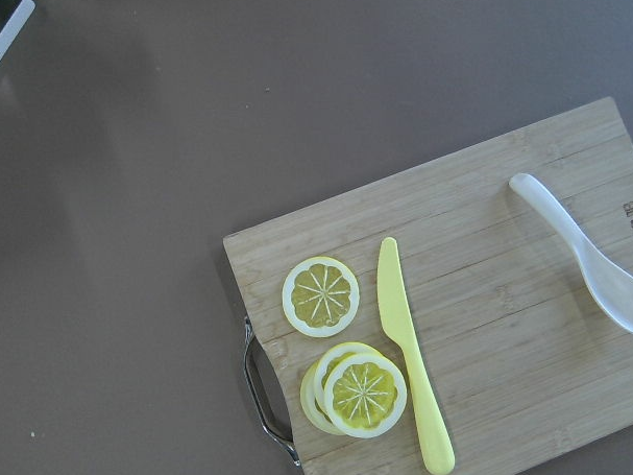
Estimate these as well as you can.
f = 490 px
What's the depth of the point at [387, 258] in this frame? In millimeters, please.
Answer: about 365 mm
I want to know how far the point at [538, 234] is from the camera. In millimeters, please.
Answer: about 373 mm
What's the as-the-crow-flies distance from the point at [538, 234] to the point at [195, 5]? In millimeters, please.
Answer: about 331 mm
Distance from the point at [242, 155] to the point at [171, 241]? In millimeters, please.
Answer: about 88 mm
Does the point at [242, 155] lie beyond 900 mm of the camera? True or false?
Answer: false
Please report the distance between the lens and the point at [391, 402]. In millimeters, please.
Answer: about 341 mm
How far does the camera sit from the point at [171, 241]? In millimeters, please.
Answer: about 378 mm
